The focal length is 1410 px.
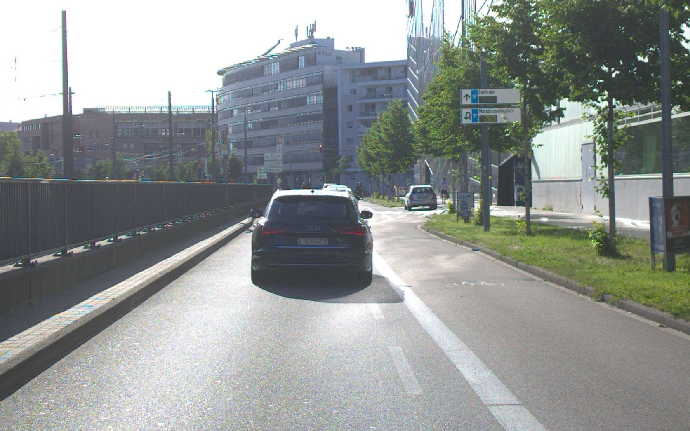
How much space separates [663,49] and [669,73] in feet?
2.45

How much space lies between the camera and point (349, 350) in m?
13.0

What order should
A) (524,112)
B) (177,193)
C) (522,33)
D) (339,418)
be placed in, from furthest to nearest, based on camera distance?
(524,112) > (522,33) > (177,193) > (339,418)

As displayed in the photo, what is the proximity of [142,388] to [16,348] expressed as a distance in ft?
5.58

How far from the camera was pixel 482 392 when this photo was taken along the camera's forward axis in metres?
10.5

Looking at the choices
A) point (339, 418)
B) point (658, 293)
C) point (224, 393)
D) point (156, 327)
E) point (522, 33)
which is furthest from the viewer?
point (522, 33)

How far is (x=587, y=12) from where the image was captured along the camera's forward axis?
25.8 metres

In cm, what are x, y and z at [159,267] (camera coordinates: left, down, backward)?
(306, 85, -2328)

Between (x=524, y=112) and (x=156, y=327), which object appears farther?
(x=524, y=112)

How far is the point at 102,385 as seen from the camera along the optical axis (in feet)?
35.1

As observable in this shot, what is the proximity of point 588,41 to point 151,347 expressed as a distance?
1472cm

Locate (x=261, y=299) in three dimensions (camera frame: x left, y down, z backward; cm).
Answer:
(110, 110, -1858)

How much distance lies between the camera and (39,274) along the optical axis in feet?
51.1

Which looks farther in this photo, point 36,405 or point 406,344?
point 406,344

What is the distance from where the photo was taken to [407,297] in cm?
1930

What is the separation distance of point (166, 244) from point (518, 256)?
7022mm

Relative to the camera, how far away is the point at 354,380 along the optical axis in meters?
11.1

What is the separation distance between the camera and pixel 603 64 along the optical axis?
2653 centimetres

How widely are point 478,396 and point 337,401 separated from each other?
107 cm

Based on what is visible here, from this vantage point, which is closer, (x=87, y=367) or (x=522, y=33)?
(x=87, y=367)

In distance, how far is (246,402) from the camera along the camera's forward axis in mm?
9927

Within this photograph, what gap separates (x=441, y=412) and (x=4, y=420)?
288 cm

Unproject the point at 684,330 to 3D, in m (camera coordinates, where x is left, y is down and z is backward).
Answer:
(-3.57, 1.20, -14.92)
